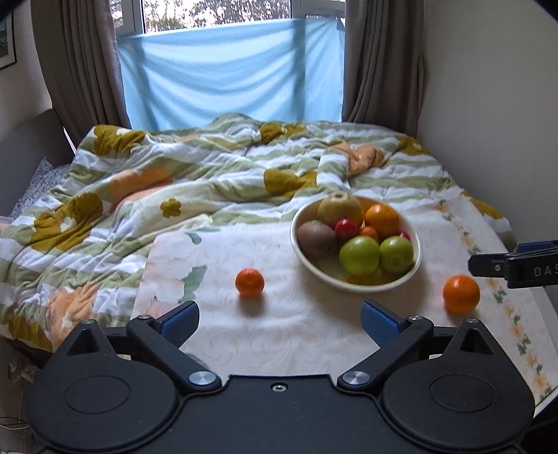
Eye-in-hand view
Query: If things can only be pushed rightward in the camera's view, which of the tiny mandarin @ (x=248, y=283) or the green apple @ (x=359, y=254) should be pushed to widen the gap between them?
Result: The green apple
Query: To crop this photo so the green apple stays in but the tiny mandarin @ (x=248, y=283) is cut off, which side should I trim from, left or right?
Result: Left
